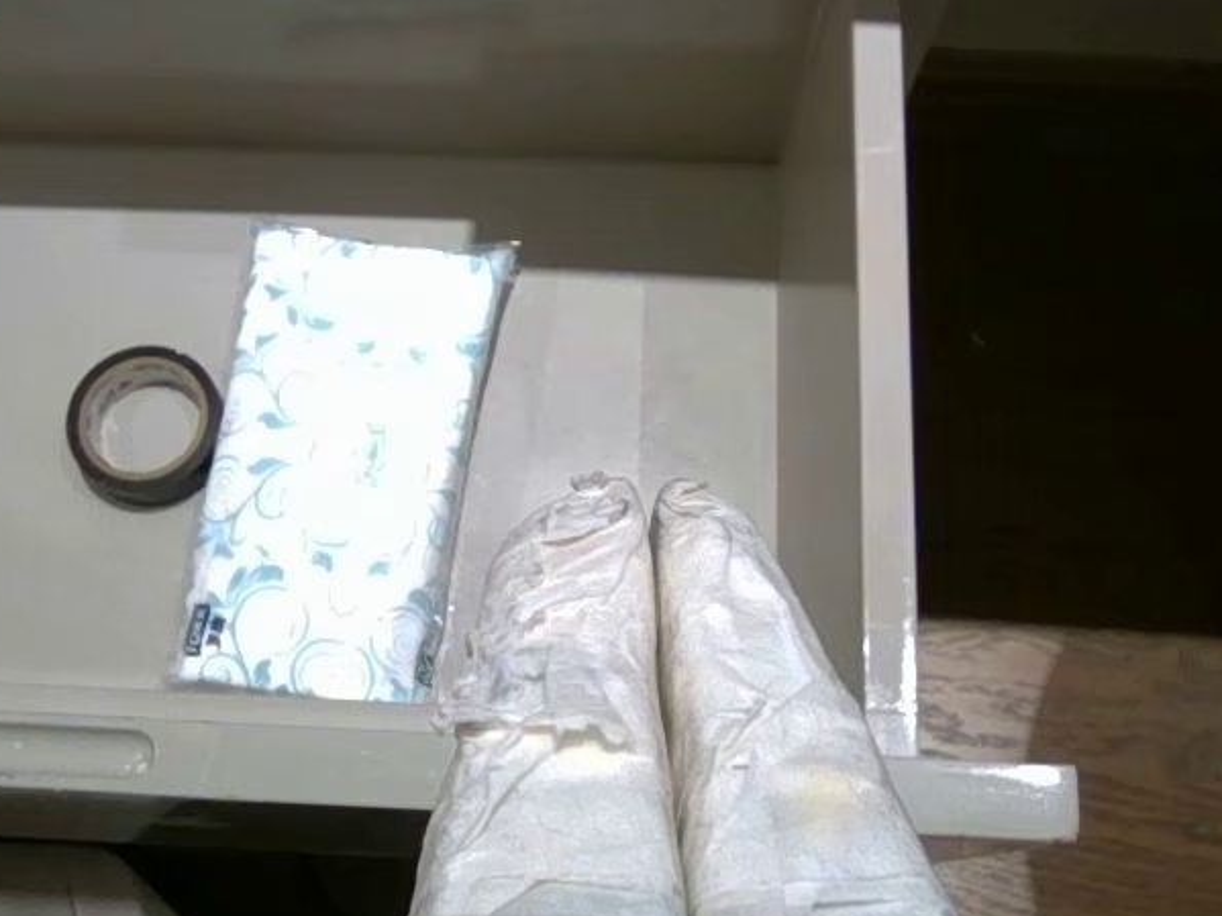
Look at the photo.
- Hey, how wide's the tape roll (millimeters)?
- 64 mm
